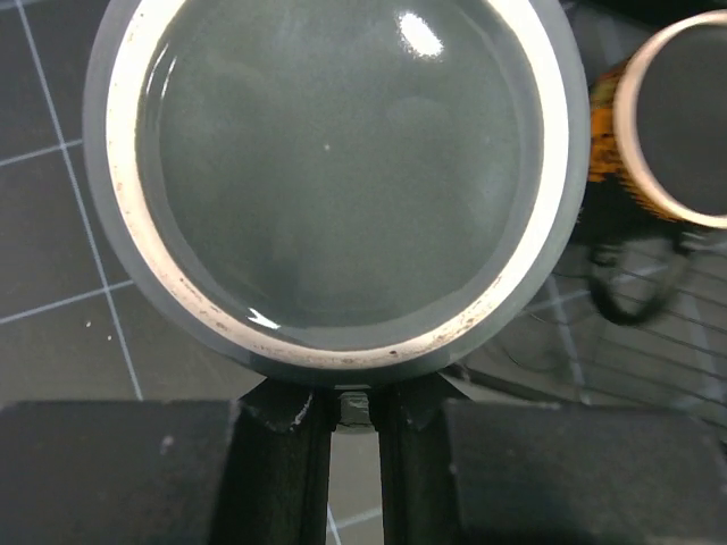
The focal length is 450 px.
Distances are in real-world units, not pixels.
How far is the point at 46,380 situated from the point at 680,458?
0.382 m

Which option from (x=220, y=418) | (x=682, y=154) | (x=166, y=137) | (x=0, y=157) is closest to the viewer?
(x=220, y=418)

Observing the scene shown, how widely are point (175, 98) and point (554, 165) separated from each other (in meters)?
0.058

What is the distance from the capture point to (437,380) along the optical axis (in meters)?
0.093

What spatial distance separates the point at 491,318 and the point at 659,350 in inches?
13.53

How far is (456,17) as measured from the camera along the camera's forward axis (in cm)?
6.5

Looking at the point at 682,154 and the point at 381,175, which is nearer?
the point at 381,175

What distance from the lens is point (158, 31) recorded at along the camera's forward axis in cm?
6.1

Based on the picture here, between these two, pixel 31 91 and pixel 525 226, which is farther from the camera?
pixel 31 91

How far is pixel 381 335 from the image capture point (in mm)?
76

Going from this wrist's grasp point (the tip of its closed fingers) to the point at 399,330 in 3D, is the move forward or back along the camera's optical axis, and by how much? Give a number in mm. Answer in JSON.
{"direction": "back", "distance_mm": 73}

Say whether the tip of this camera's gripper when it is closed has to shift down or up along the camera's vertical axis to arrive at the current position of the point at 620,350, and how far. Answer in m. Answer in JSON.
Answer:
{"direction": "down", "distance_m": 0.040}

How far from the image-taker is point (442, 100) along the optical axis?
68 millimetres

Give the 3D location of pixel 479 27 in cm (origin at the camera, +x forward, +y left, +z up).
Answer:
(6.6, -1.7, 3.7)

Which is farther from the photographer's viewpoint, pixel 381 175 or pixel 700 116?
pixel 700 116

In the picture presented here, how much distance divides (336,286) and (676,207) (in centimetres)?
20.2

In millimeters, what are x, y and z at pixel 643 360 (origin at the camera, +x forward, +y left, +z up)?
(344, -217, -67)

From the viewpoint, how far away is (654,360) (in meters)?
0.345

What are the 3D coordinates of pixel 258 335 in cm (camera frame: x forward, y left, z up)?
(7.5, 1.8, -1.0)

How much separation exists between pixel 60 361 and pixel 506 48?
1.174 feet

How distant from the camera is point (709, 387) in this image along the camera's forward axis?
34.8 cm

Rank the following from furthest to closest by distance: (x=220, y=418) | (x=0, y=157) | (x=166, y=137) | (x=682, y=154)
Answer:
(x=0, y=157) → (x=682, y=154) → (x=166, y=137) → (x=220, y=418)

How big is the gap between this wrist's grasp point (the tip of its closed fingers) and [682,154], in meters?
0.177

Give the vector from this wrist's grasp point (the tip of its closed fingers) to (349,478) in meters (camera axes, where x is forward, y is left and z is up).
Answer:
(0.179, 0.008, -0.132)

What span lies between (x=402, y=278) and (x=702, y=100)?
0.710ft

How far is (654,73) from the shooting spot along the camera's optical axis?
8.00 inches

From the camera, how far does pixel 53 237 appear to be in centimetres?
31.6
